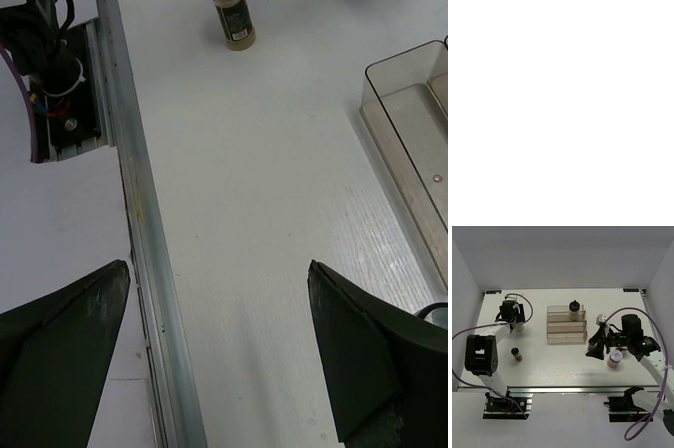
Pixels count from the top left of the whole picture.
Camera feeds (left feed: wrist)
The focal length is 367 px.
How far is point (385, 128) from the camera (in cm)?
39.5
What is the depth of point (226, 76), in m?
0.467
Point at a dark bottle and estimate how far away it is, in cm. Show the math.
Location: (235, 23)
Opposite edges: (222, 26), (250, 18)
Size in pixels = sqrt((250 - 222)^2 + (26 - 18)^2) = 29 px
Physical size: about 3.6 cm
Distance = focal length * physical size / size in pixels = 367 * 3.6 / 29 = 45.6 cm
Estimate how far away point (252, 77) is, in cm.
45.7
